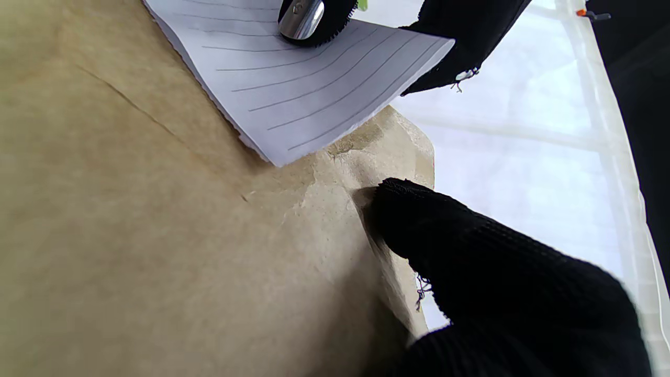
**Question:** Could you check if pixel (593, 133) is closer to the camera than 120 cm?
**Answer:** Yes

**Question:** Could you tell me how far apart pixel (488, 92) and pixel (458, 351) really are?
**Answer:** About 78.7 cm apart.

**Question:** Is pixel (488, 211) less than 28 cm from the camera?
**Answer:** No

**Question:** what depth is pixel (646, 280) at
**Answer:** I'd estimate 57.7 cm.

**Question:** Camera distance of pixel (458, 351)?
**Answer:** 4.7 cm.

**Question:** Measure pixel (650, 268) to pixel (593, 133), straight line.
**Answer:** roughly 32.8 cm

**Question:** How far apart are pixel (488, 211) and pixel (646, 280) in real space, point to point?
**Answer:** Close to 36.8 cm.

